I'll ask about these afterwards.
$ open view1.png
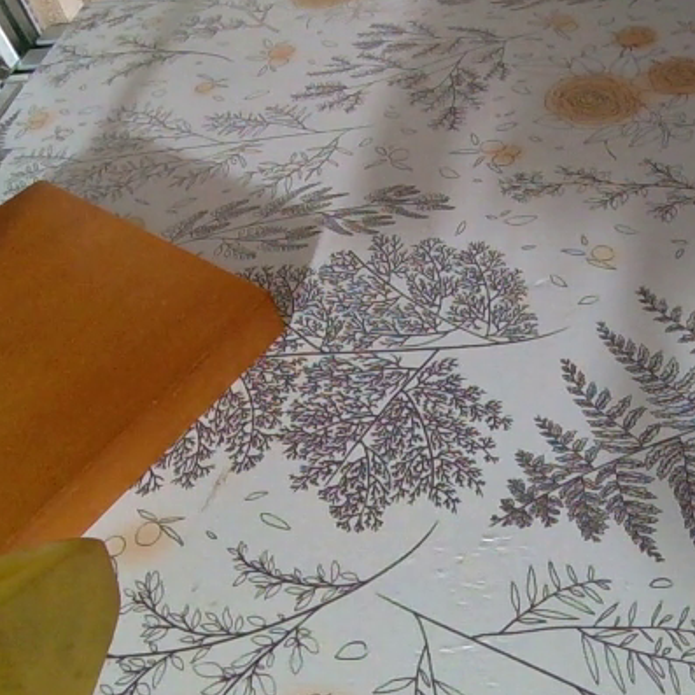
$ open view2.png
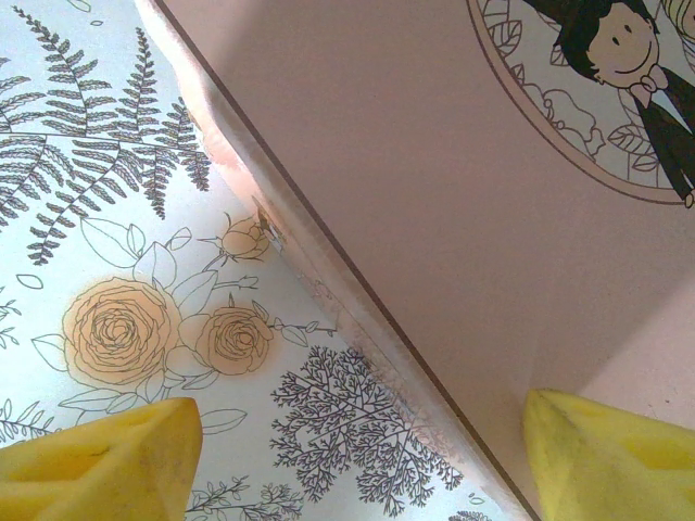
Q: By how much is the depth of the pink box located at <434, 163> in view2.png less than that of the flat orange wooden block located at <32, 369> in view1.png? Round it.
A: 10 cm.
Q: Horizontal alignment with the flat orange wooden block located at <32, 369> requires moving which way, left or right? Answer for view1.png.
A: Left.
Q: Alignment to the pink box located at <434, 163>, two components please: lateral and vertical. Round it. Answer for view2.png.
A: Right 2 cm, up 5 cm.
